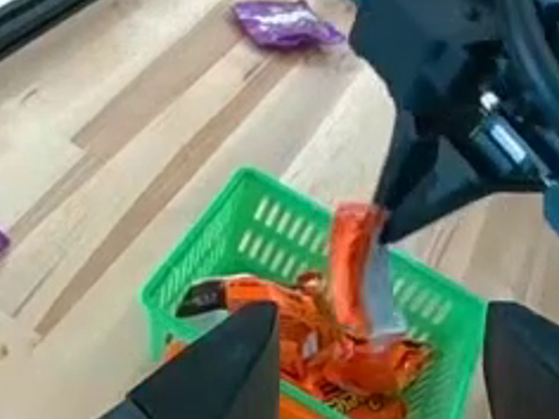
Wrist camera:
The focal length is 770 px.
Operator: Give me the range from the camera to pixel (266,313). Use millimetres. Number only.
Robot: 101
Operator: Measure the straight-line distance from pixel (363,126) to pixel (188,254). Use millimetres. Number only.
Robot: 240
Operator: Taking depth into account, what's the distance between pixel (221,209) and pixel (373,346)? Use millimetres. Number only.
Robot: 102
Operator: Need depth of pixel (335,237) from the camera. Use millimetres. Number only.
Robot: 347
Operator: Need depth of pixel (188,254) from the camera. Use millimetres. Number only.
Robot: 367
